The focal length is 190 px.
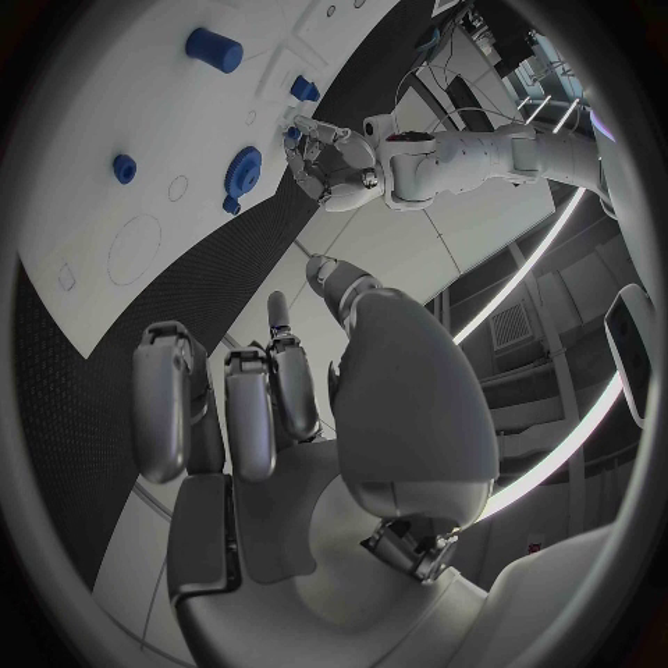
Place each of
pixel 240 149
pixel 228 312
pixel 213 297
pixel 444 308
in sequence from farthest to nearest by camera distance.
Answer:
pixel 444 308
pixel 228 312
pixel 213 297
pixel 240 149

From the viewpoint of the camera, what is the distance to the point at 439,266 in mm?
1325

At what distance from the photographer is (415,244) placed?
1.276 metres

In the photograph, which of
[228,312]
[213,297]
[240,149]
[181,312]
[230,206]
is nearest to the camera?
[240,149]

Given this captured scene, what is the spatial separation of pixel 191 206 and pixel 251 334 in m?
1.228

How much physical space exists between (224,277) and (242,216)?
0.546 ft

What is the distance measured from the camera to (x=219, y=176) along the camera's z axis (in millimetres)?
174

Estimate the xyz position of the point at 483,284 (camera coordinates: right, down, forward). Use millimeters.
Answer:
(2433, -600, 2347)

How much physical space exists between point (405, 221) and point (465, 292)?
7.113 ft

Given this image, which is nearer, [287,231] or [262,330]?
[287,231]

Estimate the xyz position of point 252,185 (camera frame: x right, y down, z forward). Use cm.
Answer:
(-10.9, -16.7, 22.5)

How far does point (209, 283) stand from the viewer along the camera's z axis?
35.7 cm

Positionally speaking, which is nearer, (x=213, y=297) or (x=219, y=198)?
(x=219, y=198)

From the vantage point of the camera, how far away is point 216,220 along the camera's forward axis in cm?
23.4

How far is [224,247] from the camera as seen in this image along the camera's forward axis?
0.324m

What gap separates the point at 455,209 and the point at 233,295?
4.866ft

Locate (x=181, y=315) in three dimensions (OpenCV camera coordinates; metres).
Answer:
(-0.293, -0.027, 0.306)

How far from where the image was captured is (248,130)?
0.159 m

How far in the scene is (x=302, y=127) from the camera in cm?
20.0

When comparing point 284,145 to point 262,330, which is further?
point 262,330

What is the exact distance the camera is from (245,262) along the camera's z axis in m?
0.507

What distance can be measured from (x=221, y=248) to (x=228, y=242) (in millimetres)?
20

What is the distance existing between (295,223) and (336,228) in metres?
0.608
